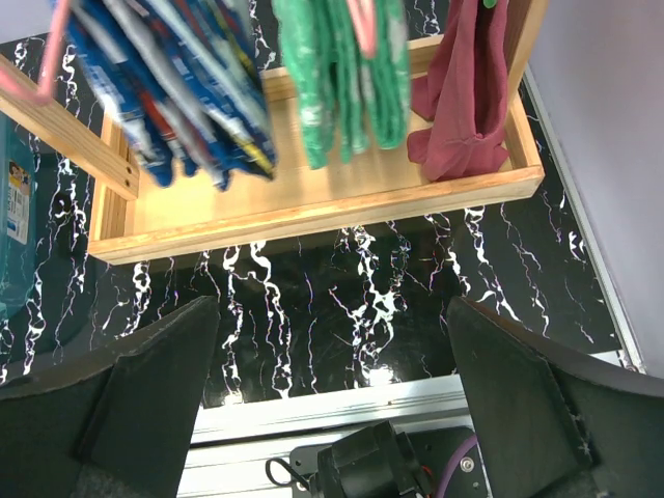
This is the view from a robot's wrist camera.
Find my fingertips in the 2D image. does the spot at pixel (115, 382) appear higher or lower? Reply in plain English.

In the 2D image, the spot at pixel (115, 382) appears lower than the fingertips.

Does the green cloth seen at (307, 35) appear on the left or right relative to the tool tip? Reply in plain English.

With respect to the fingers, the green cloth is located on the left.

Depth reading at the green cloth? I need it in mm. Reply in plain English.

Seen from the camera, the green cloth lies at a depth of 277 millimeters.

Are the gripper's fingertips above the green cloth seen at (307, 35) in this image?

No.

